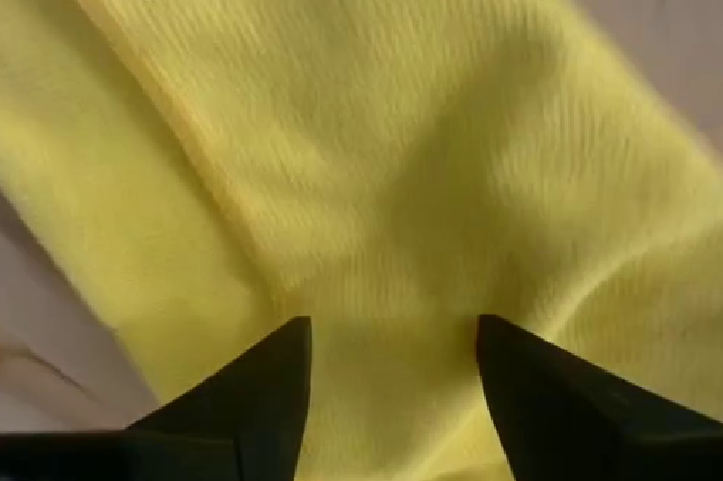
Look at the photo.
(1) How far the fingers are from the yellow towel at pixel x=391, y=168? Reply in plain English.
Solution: Right now, the yellow towel is 4.2 centimeters from the gripper tips.
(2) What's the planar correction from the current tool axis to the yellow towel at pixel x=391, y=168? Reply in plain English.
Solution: Aligning the claw with the yellow towel at pixel x=391, y=168 in the gripper's frame takes 0.2 centimeters to the left and 3.6 centimeters up.
